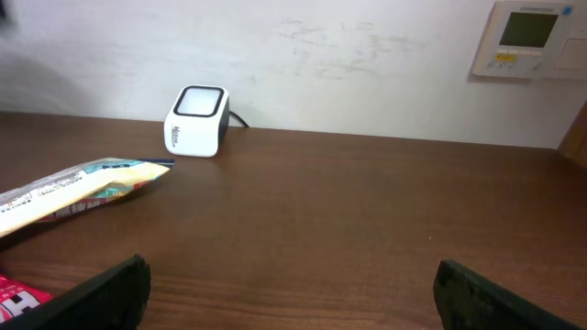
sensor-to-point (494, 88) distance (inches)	22.6
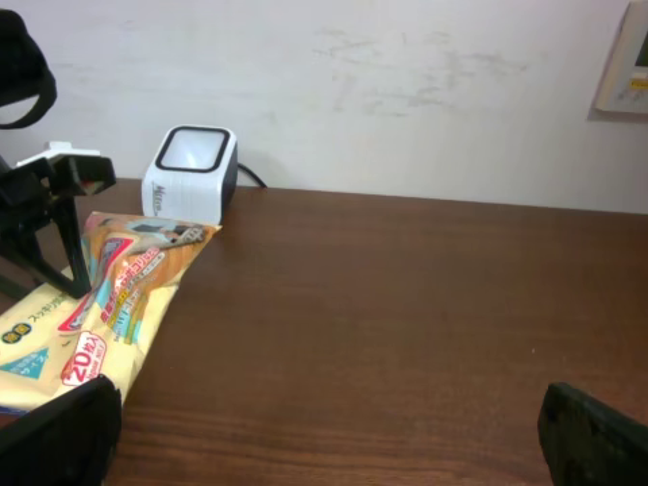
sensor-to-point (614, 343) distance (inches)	14.8
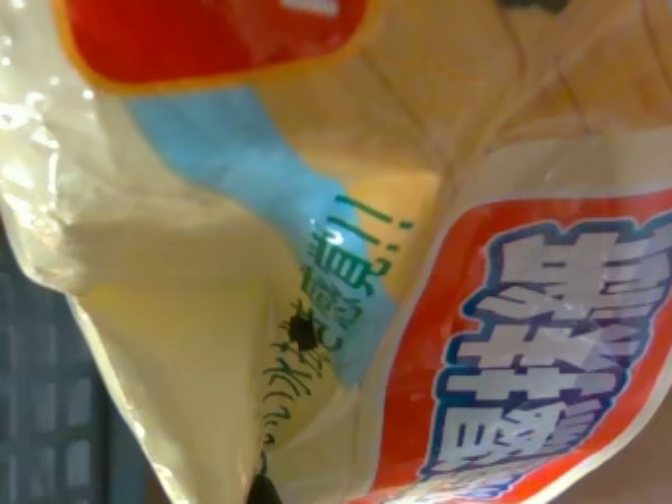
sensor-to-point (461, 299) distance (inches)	3.3
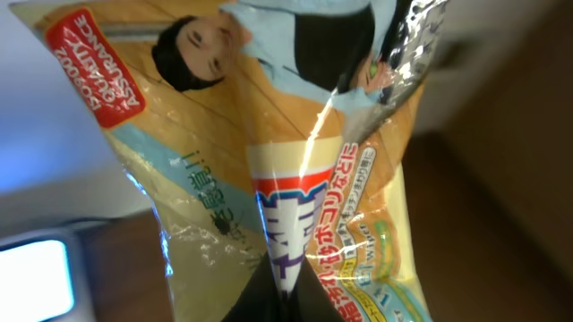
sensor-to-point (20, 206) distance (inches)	12.4
